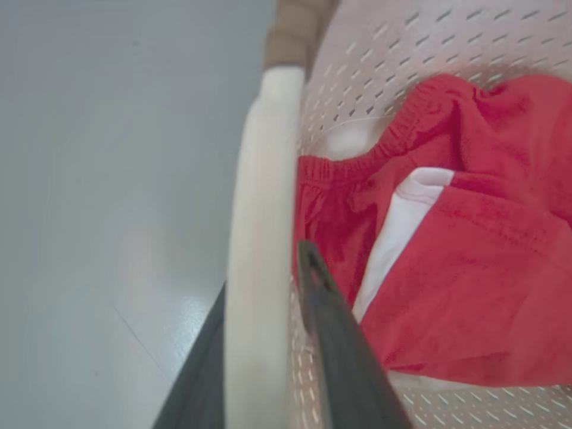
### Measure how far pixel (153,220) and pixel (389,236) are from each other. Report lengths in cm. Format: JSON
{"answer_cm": 14.5}

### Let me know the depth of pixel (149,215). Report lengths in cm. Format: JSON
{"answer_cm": 18.8}

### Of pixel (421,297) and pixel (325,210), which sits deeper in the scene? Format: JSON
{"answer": "pixel (325,210)"}

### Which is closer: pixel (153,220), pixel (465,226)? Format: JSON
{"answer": "pixel (465,226)"}

